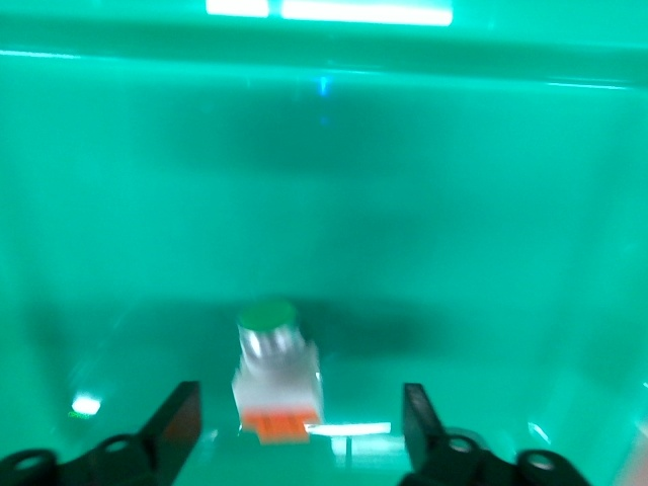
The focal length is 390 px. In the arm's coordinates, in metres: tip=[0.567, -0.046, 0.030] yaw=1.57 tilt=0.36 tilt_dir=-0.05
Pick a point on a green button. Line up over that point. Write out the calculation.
Green button: at (266, 316)
Where the gripper would land: (305, 364)
Offset right in the picture: about -0.018 m
Offset up in the picture: about 0.019 m
Picture right, in the arm's axes = (cos(yaw), sin(yaw)) = (cos(1.57), sin(1.57)) = (0.001, 1.000)
Picture up, in the arm's axes = (-sin(yaw), cos(yaw)) = (-1.000, 0.001)
Move = offset right * picture right + offset up * picture up = -0.018 * (0.001, 1.000) + 0.019 * (-1.000, 0.001) = (-0.019, -0.018) m
Goal = tip + move = (0.567, -0.046) + (-0.019, -0.018) = (0.548, -0.064) m
Length of the move = sqrt((-0.019)^2 + (-0.018)^2) = 0.026 m
Lined up before moving (within 0.02 m)? 0.026 >= 0.02, so no
